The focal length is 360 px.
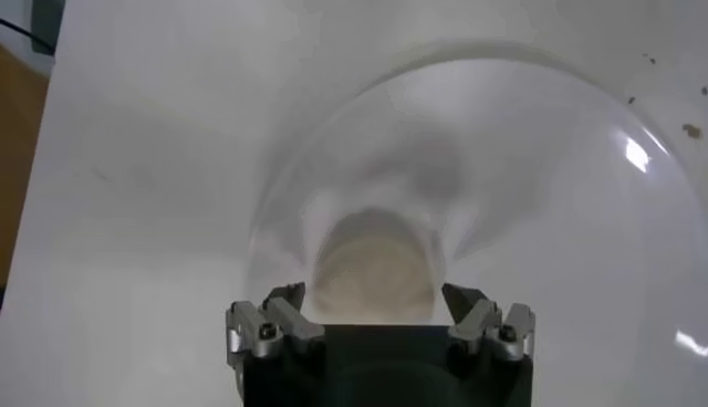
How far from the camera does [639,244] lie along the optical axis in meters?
0.256

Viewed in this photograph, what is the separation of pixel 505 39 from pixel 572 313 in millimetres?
203

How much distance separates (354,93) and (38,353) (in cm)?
28.5

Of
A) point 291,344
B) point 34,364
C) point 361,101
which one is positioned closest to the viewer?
point 291,344

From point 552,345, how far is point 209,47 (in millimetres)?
323

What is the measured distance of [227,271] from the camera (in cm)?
25.4

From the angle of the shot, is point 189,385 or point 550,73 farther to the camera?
point 189,385

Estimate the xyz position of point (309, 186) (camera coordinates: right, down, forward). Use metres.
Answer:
(-0.032, -0.012, 0.239)

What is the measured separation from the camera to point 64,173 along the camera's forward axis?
245 millimetres

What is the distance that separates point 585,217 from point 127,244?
32.3 centimetres

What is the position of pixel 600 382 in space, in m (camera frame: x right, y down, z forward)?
(0.179, 0.131, 0.266)

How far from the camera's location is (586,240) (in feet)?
0.847

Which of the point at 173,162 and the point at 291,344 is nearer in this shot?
the point at 291,344

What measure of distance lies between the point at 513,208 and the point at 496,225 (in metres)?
0.017

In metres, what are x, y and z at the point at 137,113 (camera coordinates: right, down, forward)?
(-0.151, -0.063, 0.246)

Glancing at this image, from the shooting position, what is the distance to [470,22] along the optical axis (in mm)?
253

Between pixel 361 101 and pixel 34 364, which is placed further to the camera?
pixel 34 364

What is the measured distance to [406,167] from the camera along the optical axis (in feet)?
0.810

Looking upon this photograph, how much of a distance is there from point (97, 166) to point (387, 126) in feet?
0.655

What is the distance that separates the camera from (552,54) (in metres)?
0.257

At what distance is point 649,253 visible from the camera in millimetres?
256

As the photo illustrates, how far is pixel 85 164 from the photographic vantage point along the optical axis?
0.807ft

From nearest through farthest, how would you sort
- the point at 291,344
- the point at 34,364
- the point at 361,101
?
the point at 291,344 < the point at 361,101 < the point at 34,364
